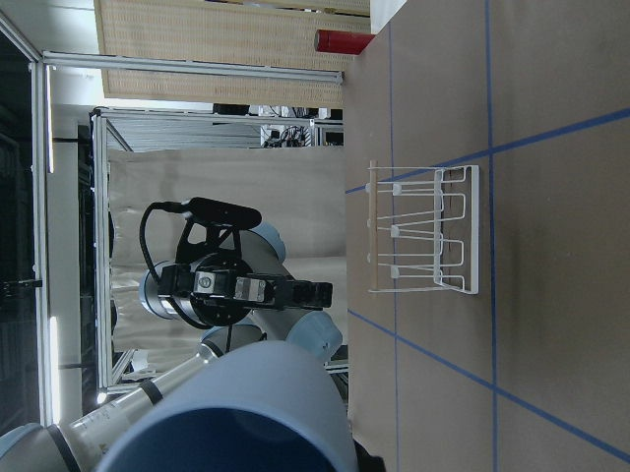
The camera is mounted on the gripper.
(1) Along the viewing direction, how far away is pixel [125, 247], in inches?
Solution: About 76.2 in.
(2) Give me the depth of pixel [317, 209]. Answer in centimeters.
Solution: About 210.1 cm.
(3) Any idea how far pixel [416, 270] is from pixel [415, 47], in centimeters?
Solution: About 49.7 cm.
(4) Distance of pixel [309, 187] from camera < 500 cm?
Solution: Yes.
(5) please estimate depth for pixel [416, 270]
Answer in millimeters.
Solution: About 1029 mm.
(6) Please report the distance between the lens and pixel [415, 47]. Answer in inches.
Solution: About 39.5 in.
